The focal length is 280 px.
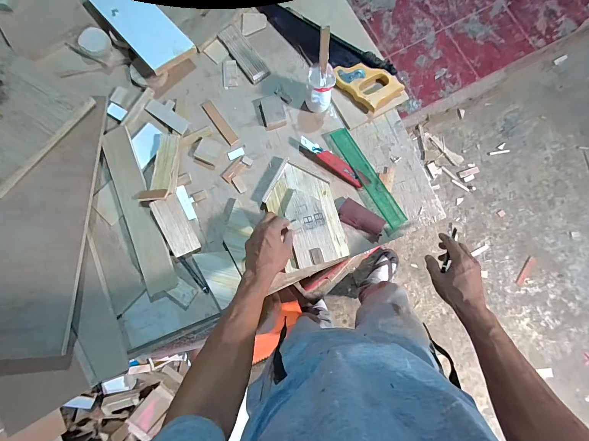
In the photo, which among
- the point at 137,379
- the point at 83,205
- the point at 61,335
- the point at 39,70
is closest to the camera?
the point at 61,335

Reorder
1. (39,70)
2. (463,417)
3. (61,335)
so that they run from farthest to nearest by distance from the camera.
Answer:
(39,70)
(61,335)
(463,417)

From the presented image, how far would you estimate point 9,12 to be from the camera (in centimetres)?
67.5

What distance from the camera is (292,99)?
2.217 feet

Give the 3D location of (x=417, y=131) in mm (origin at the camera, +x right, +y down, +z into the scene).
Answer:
(608, -438, 1397)

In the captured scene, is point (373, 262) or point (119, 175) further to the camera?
point (373, 262)

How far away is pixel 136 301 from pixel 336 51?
0.73 metres

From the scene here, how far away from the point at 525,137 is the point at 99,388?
2264mm

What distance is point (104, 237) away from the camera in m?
0.62

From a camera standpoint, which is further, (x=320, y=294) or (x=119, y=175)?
(x=320, y=294)

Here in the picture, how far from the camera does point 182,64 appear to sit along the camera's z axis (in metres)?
0.69

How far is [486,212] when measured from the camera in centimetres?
133.0

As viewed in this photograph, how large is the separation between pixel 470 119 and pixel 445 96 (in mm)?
195

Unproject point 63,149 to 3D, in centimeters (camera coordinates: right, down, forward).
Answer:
(-48.5, -15.0, 59.5)

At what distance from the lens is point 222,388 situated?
336 mm

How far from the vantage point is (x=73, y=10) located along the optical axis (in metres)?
0.68

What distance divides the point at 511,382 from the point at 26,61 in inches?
42.47

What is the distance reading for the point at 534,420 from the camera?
1.060ft

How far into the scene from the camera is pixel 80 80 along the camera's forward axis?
65.5 cm

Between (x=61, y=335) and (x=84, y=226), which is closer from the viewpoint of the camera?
(x=61, y=335)

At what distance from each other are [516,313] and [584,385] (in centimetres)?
38.7

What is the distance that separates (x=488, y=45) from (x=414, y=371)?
1639 millimetres

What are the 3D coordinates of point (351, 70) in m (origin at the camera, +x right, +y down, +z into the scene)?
(0.133, -0.350, 0.658)
